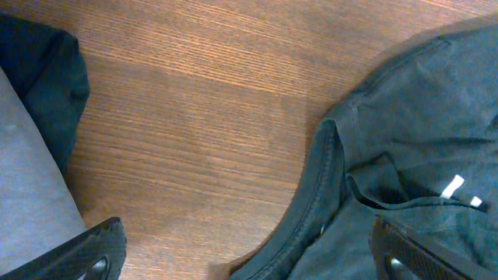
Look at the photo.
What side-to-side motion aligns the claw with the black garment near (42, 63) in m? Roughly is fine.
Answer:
Left 0.14 m
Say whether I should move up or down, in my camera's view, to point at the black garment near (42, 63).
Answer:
Up
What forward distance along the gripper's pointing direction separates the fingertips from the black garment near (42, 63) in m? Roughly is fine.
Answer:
Approximately 0.10 m
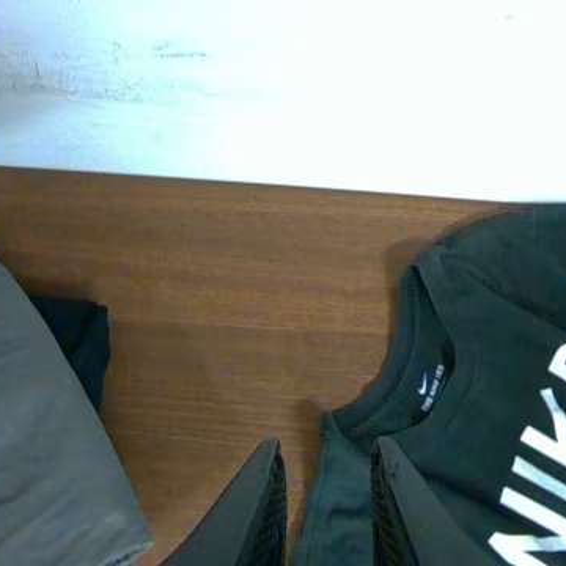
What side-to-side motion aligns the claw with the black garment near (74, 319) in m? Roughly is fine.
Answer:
Left 0.21 m
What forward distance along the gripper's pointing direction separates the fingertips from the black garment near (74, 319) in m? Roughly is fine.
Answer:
Approximately 0.28 m
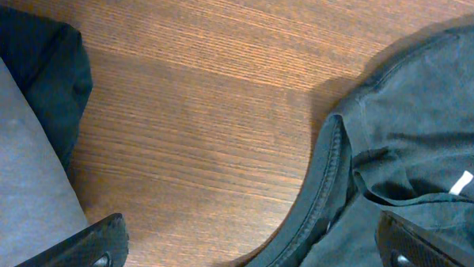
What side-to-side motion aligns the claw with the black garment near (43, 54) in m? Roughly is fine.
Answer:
Left 0.14 m
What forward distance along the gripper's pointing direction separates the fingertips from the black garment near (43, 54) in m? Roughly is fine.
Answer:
Approximately 0.10 m
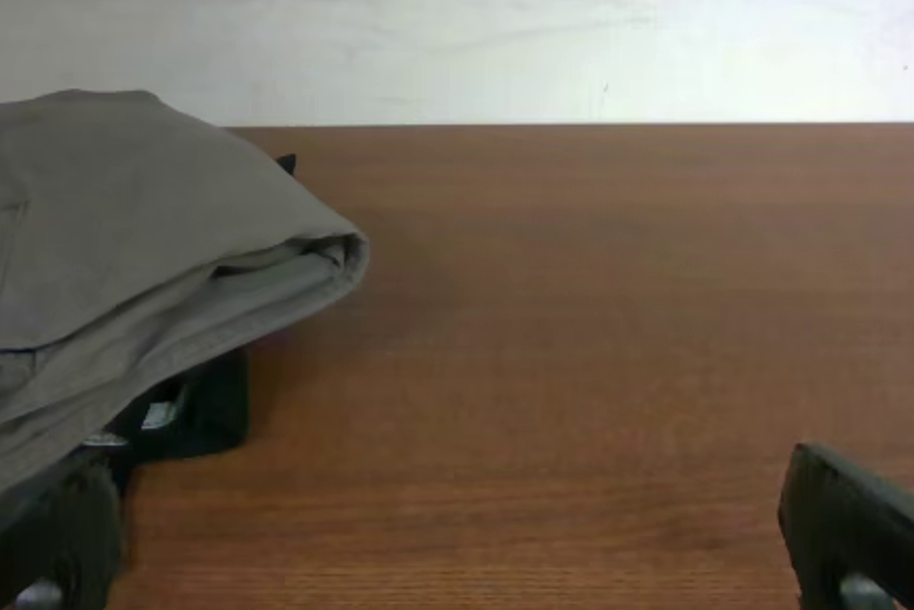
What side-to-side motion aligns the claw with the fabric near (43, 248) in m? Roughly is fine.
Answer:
Left 0.18 m
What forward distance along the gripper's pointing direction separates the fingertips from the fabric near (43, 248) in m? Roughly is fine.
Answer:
Approximately 0.20 m
